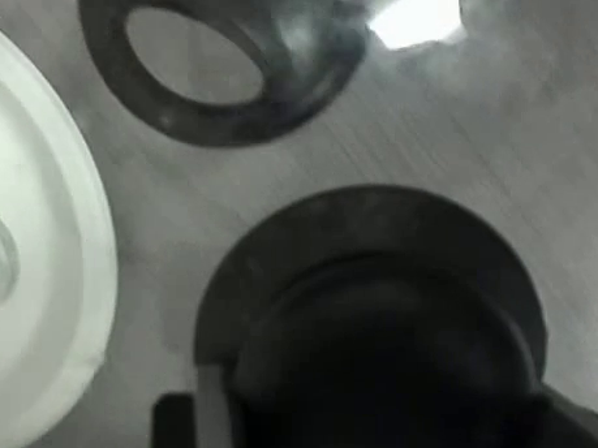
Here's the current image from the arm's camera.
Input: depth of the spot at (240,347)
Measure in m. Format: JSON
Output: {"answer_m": 0.159}
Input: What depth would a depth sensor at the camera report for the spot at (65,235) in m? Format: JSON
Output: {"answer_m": 0.411}
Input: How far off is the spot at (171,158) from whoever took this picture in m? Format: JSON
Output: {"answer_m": 0.400}
